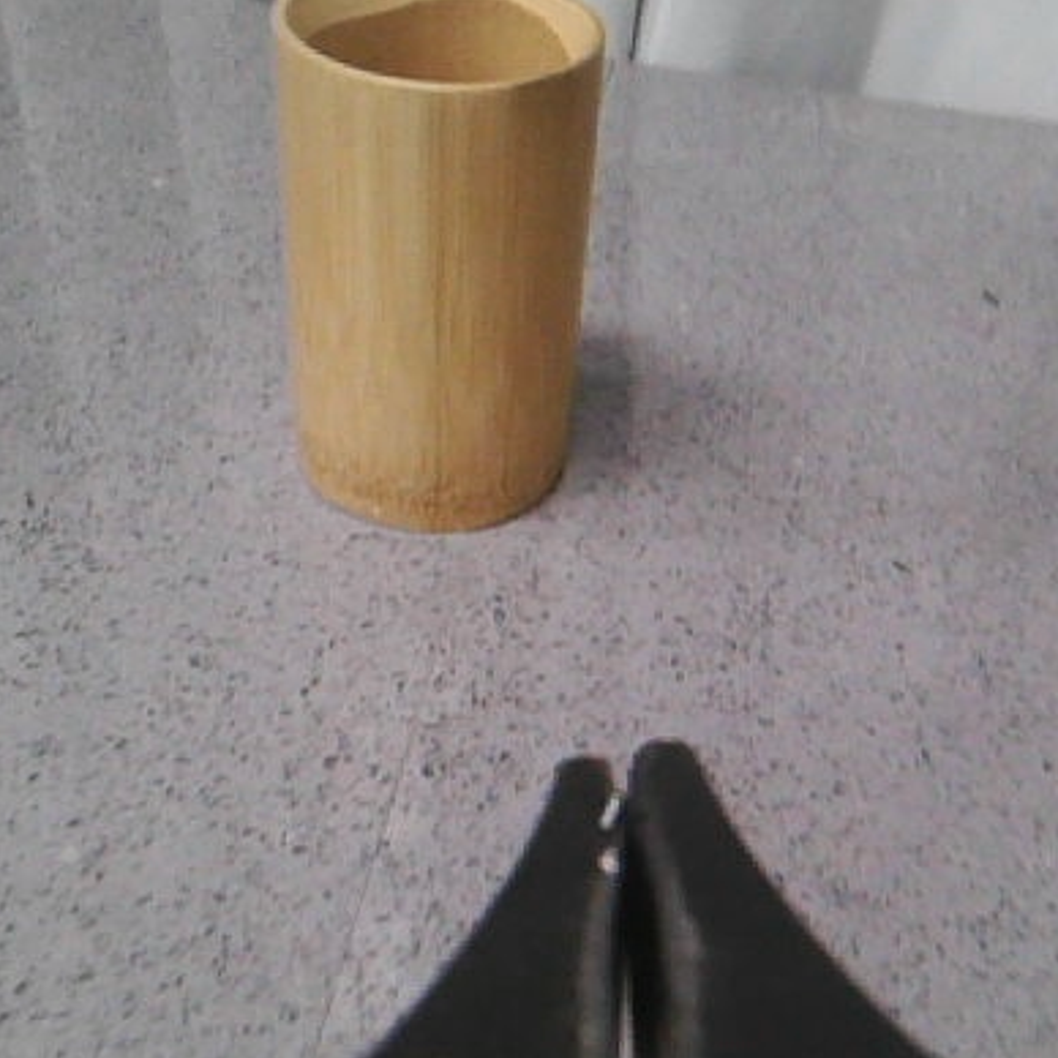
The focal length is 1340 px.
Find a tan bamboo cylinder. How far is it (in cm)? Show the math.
Location: (413, 415)
Edges: (287, 248), (584, 248)
Span in the image = 584 - 287 = 297 px
Real span ≈ 7.4 cm
Distance from the camera = focal length · real span / span in the image = 1340 · 7.4 / 297 = 33.4 cm
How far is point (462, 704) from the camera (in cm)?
32.4
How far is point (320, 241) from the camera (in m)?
0.33
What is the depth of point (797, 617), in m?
0.36
